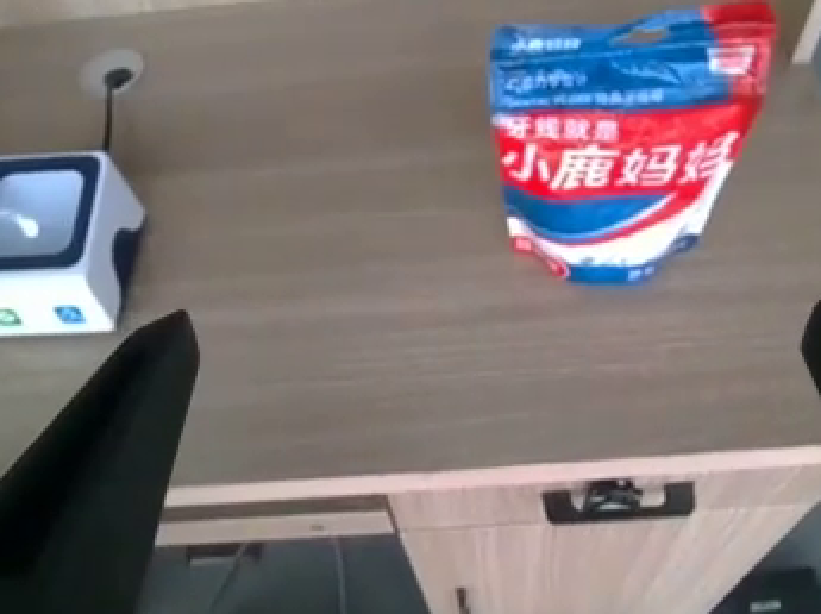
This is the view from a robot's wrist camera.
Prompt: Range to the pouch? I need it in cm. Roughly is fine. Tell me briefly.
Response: The pouch has a depth from the camera of 44 centimetres.

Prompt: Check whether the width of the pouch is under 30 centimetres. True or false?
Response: True

